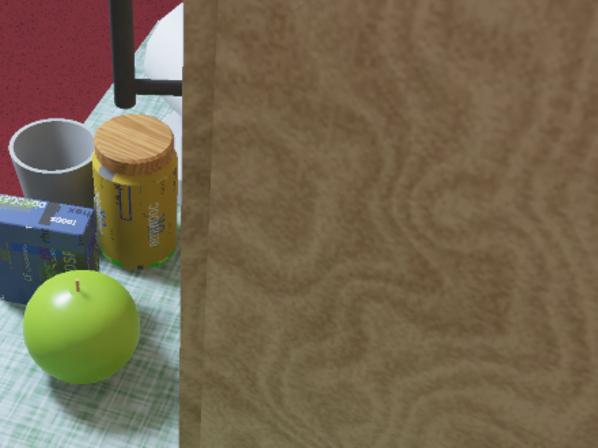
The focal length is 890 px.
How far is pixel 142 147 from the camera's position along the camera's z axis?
25.23 inches

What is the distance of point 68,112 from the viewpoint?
75.96 inches

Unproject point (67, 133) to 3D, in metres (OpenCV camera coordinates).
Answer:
(-0.184, -0.072, 0.711)

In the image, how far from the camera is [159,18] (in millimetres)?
2243

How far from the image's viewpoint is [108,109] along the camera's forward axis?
0.86 metres

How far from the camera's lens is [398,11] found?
23.5 centimetres

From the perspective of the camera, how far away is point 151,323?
26.26 inches

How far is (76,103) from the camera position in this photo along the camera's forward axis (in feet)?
6.41

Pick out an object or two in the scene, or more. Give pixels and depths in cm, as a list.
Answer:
- box (37, 243): 62.1 cm
- cup (55, 154): 72.1 cm
- jar (136, 190): 64.4 cm

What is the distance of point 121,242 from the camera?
67.9 centimetres

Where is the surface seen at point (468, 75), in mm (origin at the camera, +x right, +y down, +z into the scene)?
(44, -38, 236)
